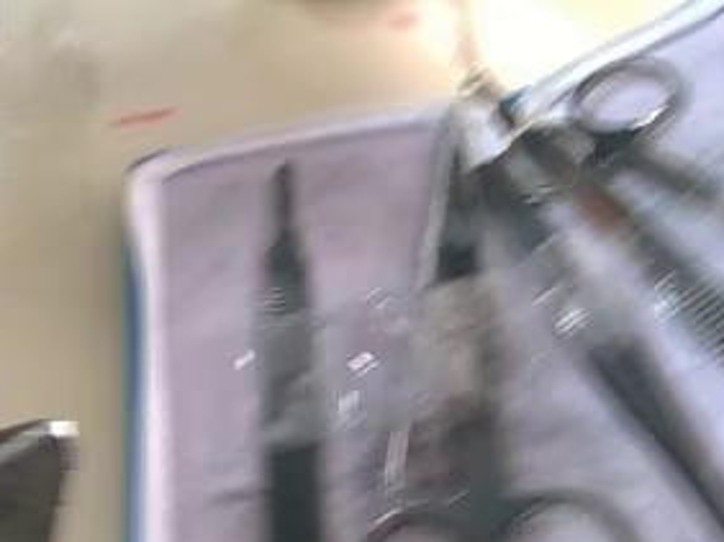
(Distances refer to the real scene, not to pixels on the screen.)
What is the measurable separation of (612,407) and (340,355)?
0.166ft

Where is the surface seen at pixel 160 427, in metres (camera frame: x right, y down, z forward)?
(-0.037, 0.029, 0.183)

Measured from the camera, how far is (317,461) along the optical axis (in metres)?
0.172

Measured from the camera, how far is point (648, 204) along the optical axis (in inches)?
7.96

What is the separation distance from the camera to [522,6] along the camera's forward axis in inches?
10.65

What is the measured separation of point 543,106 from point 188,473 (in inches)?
4.55

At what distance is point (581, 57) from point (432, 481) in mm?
121

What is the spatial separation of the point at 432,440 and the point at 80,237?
103 millimetres

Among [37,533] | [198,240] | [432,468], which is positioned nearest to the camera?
[37,533]

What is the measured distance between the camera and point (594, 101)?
22.9 cm

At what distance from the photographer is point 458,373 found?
18.0cm

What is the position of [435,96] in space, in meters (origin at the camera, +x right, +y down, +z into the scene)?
(0.017, -0.041, 0.247)

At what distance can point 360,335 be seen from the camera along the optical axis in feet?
0.629

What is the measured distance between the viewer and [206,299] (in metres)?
0.206

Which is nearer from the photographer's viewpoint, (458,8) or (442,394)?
(442,394)

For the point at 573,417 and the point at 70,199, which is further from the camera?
the point at 70,199

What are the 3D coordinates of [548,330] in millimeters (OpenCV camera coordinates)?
(33, 11, 183)

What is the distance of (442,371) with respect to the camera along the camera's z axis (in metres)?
0.181

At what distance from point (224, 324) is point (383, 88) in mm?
83

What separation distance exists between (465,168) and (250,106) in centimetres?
6.5

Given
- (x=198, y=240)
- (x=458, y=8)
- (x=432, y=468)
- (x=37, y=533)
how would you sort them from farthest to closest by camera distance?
(x=458, y=8) → (x=198, y=240) → (x=432, y=468) → (x=37, y=533)

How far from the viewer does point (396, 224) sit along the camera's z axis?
0.697ft
